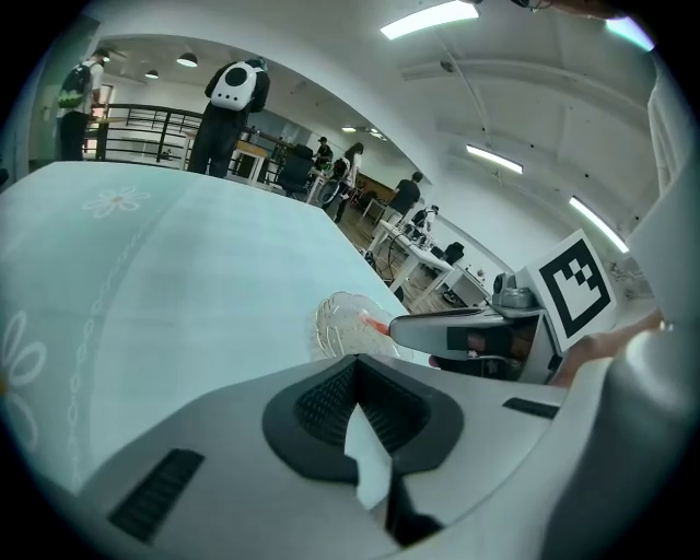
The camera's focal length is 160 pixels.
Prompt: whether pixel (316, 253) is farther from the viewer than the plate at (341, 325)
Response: yes

